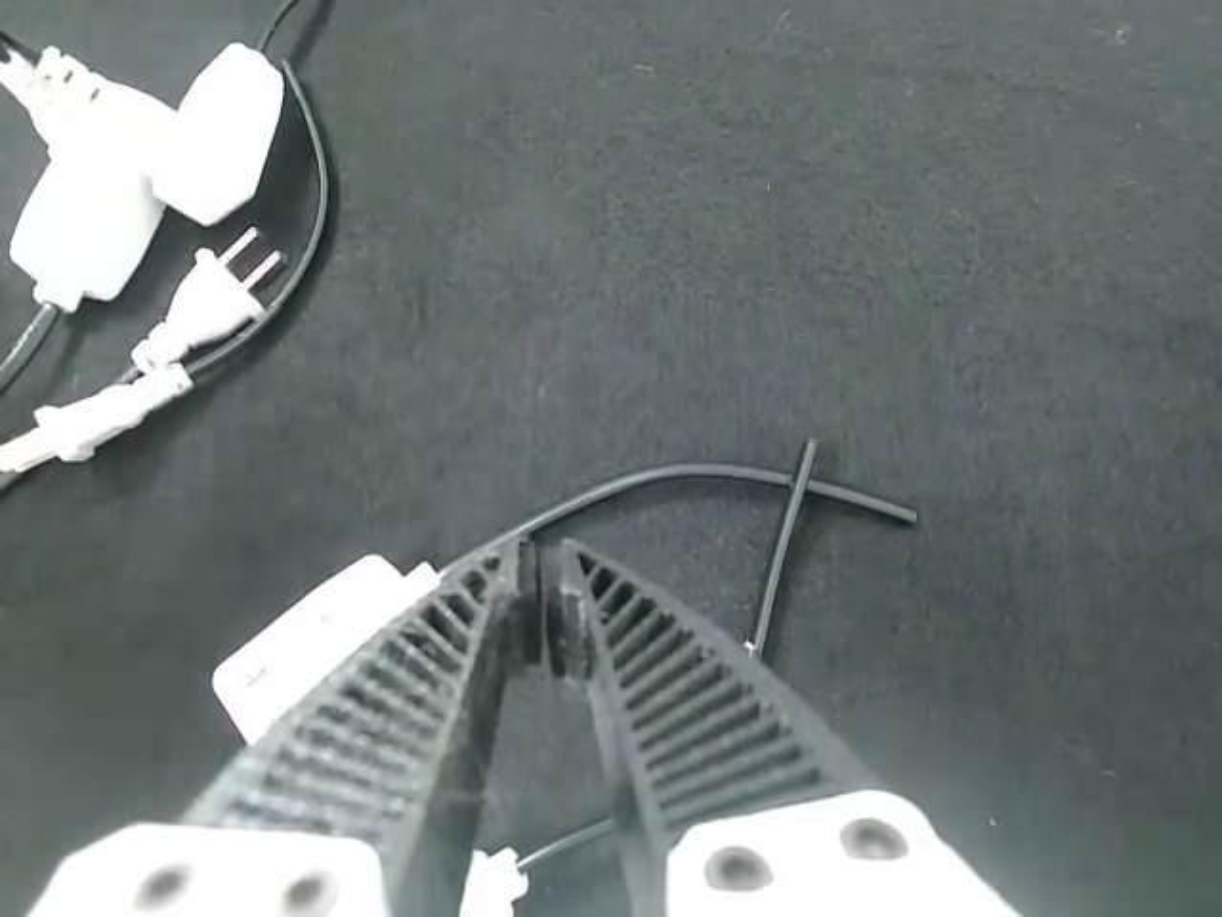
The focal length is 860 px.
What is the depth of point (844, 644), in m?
0.210
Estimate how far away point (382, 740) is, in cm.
9.3
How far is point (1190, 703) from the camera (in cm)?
19.7
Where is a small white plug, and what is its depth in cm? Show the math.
Pixel: (214, 304)
Edges: (179, 287), (239, 327)
Span in the image = sqrt((239 - 179)^2 + (327 - 287)^2) = 72 px
Physical span: about 2.1 cm
Depth = focal length * physical span / span in the image = 860 * 2.1 / 72 = 25.1 cm
